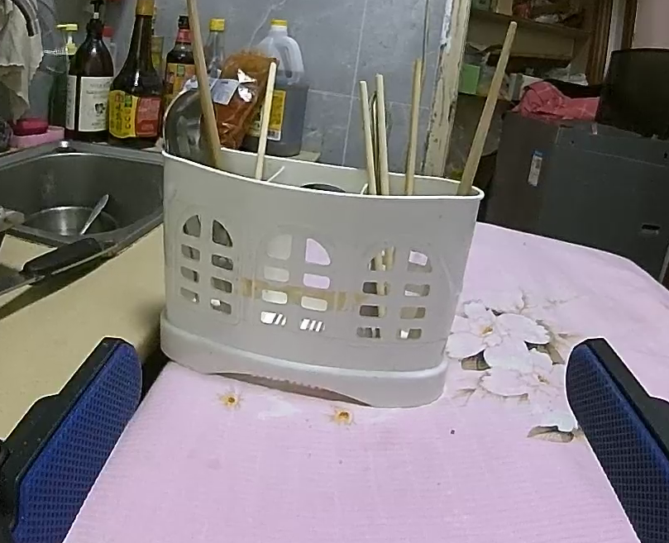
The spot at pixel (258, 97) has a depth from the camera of 0.859 metres.
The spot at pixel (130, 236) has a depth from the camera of 0.448 metres.
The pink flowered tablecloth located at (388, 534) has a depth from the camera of 0.200 metres.
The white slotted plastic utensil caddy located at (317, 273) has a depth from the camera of 0.269 metres.
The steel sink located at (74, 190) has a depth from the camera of 0.781 metres.
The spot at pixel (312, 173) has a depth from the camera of 0.325 metres.
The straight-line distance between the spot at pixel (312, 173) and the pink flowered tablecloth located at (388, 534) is 0.222 metres.
